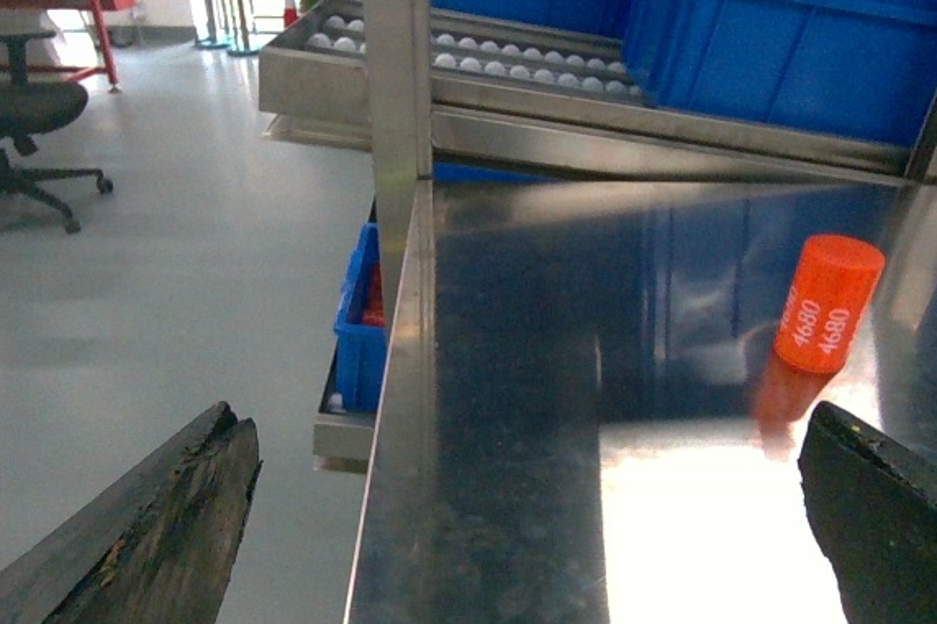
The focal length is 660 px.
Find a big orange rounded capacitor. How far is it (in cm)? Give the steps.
Pixel: (837, 274)
Edge pixels: (806, 369), (849, 238)
Size in the image = √((849 − 806)² + (369 − 238)²) = 138 px
Physical size ≈ 9.2 cm
Depth = focal length × physical size / size in the image = 660 × 9.2 / 138 = 44.0 cm
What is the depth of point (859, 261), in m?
0.412
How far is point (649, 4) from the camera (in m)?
0.948
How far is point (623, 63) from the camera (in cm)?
104.9
